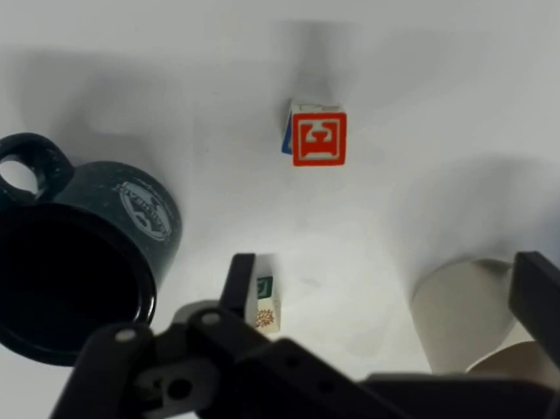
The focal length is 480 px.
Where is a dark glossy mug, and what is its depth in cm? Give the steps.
Pixel: (73, 244)
Edge pixels: (22, 354), (86, 164)
Size in the image = √((86 − 22)² + (354 − 164)²) = 200 px
Actual size ≈ 12.0 cm
Depth = focal length × actual size / size in the image = 480 × 12.0 / 200 = 28.8 cm
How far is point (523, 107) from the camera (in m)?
0.32
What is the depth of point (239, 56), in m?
0.30
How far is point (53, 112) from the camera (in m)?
0.32
